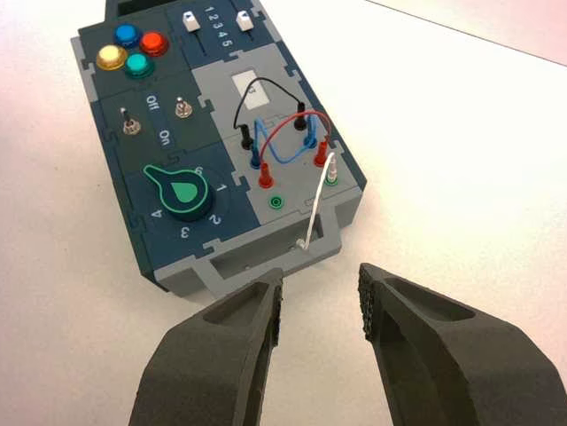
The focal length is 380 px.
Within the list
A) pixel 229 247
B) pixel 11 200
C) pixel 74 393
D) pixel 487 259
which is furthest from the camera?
pixel 11 200

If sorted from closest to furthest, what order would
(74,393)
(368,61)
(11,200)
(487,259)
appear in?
(74,393)
(487,259)
(11,200)
(368,61)

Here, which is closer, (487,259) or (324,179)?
(324,179)

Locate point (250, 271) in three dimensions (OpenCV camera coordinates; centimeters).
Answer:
(-2.8, 5.0, 32.5)

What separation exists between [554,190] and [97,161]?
0.554 m

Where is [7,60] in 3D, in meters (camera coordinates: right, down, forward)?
(-0.384, -0.212, 0.536)

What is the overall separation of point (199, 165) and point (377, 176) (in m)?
0.211

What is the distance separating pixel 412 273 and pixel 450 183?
125 millimetres

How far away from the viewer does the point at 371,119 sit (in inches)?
18.95

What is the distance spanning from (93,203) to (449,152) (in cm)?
43.3

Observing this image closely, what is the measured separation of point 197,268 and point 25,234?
0.245m

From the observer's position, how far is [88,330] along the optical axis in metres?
0.391

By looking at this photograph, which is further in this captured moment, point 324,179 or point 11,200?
point 11,200

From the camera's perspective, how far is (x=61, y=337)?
388 millimetres

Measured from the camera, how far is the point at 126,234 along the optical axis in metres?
0.430

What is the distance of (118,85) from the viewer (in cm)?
40.6

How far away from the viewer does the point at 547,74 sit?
0.503m

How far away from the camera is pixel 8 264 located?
0.420m

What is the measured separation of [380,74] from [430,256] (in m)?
0.258

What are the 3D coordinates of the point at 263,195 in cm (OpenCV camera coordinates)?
(-1.8, -1.6, 35.1)

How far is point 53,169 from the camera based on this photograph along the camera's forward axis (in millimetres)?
466

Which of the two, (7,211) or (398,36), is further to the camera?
(398,36)

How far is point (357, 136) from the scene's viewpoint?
18.56 inches
